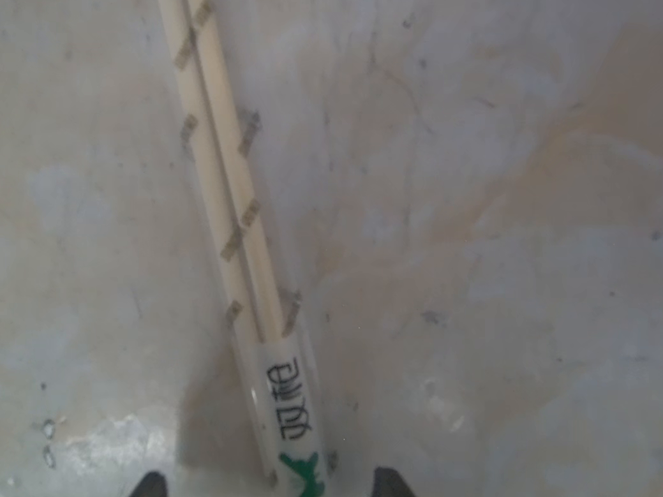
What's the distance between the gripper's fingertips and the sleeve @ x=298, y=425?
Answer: My estimate: 0.5 in.
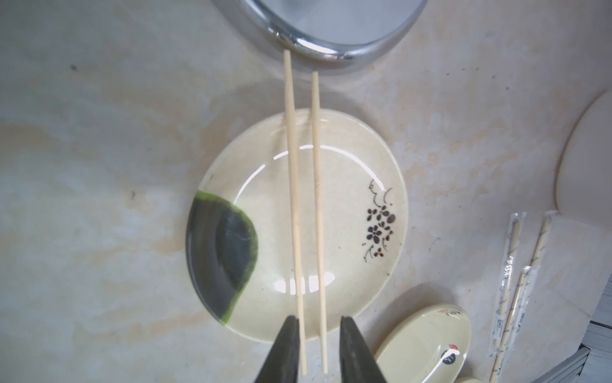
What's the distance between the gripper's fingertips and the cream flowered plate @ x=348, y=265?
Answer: My estimate: 3.3 in.
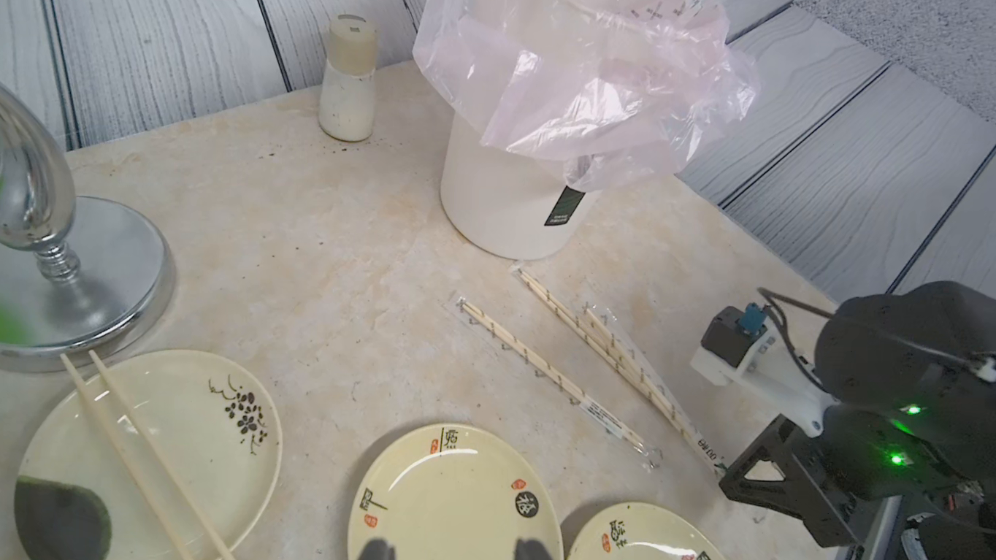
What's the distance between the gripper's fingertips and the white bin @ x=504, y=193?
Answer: My estimate: 14.9 in.
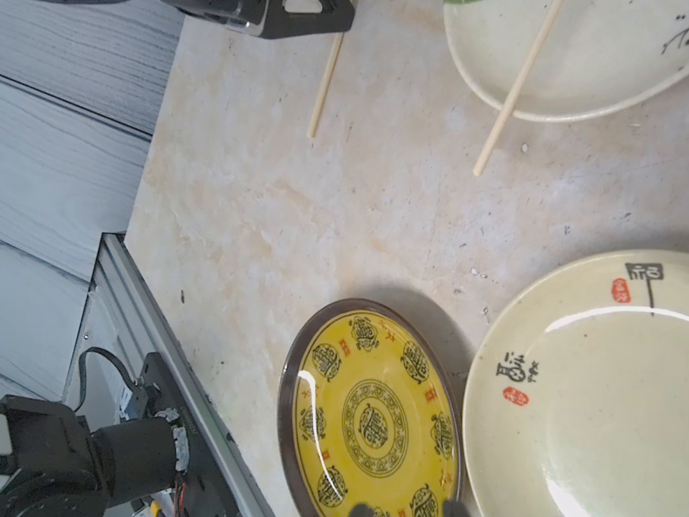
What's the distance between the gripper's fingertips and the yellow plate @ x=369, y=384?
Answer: My estimate: 7.1 in.
